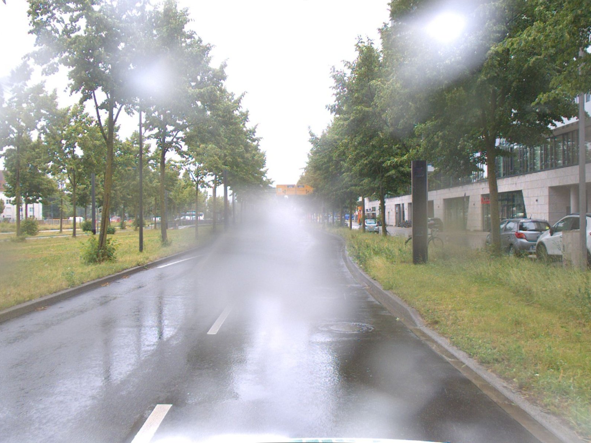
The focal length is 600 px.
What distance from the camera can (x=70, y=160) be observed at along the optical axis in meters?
46.2

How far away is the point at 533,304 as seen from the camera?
9.29 metres

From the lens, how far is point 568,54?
29.5ft

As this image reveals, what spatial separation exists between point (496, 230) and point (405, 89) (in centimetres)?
514

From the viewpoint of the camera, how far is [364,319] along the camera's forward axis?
29.1ft

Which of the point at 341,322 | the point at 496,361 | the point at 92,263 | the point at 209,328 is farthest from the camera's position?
the point at 92,263

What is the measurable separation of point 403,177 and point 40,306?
94.7ft

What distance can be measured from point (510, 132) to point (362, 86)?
33.6ft

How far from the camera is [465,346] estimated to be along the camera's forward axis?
22.4 feet

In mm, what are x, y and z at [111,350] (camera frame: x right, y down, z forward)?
(-2045, 1368, 6658)

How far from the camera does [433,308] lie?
876cm

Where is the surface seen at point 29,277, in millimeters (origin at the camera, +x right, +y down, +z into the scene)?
(-5949, 1191, 13414)

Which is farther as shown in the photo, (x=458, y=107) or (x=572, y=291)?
(x=458, y=107)

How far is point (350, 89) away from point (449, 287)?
17.1 meters

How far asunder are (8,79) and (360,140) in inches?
966

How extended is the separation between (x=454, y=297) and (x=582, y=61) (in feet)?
13.2

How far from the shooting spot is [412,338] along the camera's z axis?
754 centimetres

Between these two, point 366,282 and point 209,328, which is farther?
point 366,282

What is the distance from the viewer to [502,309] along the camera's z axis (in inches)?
342

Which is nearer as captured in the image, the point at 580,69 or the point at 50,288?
the point at 580,69

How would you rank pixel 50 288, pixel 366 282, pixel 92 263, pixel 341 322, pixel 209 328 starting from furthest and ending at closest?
pixel 92 263 → pixel 366 282 → pixel 50 288 → pixel 341 322 → pixel 209 328

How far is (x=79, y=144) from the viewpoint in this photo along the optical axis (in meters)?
46.9

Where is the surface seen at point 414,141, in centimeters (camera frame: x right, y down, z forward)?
(494, -318, 2471)
